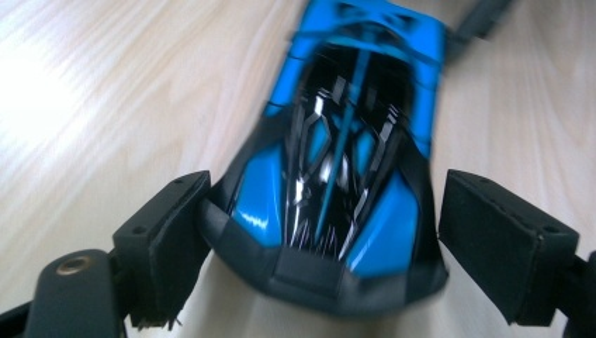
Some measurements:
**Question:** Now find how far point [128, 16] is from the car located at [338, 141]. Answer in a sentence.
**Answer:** The 3D distance between the car located at [338, 141] and point [128, 16] comes to 15.9 centimetres.

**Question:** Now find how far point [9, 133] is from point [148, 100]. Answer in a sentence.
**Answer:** The 3D distance between point [148, 100] and point [9, 133] comes to 6.0 centimetres.

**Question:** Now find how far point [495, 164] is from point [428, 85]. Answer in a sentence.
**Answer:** The 3D distance between point [428, 85] and point [495, 164] comes to 5.6 centimetres.

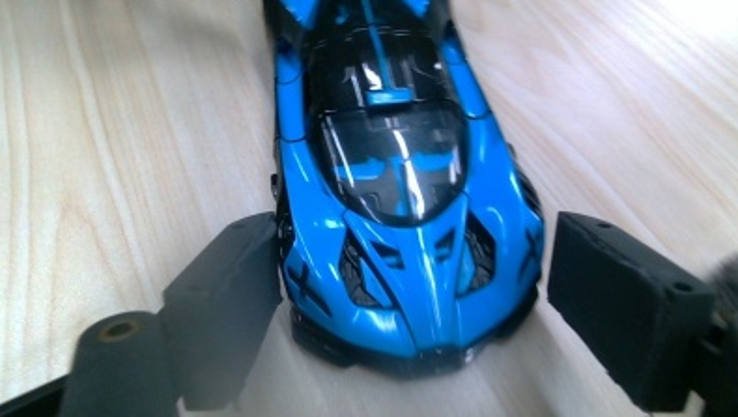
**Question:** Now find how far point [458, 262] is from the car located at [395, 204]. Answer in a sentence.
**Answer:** The 3D distance between the car located at [395, 204] and point [458, 262] comes to 1.8 centimetres.

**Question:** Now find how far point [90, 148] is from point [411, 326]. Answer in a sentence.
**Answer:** The 3D distance between point [411, 326] and point [90, 148] comes to 13.2 centimetres.

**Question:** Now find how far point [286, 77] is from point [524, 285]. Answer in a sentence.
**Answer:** The 3D distance between point [524, 285] and point [286, 77] comes to 7.9 centimetres.

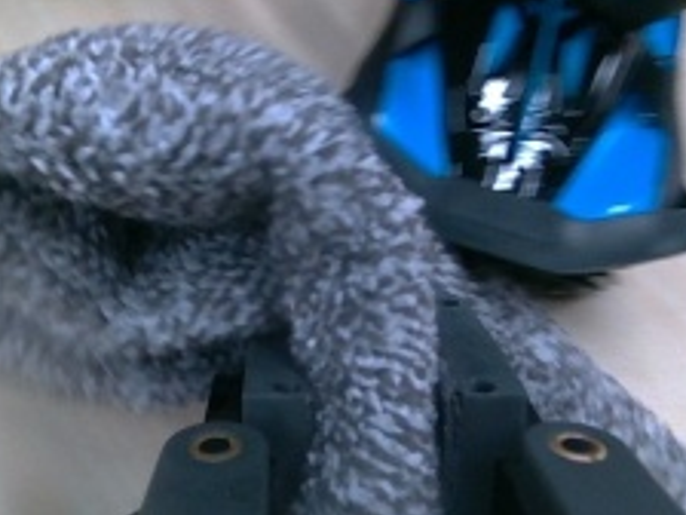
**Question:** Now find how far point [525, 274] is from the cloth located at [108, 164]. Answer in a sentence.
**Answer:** The 3D distance between the cloth located at [108, 164] and point [525, 274] comes to 8.6 centimetres.

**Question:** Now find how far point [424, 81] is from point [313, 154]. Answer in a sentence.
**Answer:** The 3D distance between point [313, 154] and point [424, 81] comes to 6.4 centimetres.

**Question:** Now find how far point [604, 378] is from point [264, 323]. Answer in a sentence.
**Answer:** The 3D distance between point [264, 323] and point [604, 378] comes to 6.4 centimetres.

